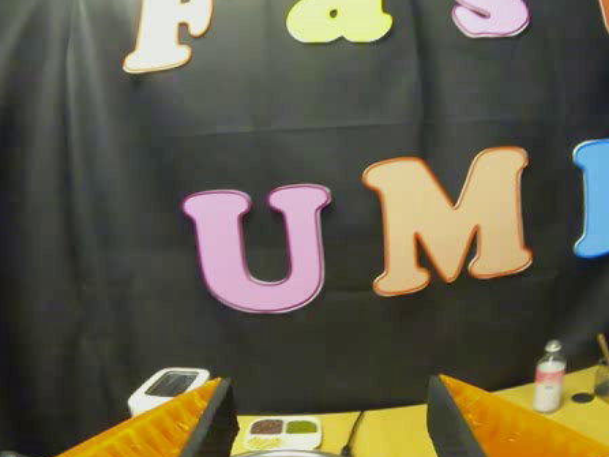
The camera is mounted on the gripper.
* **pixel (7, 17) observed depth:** 30.4 inches
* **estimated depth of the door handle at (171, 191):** not in view
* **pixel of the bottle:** (548, 374)
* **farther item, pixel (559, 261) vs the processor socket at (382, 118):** not in this picture
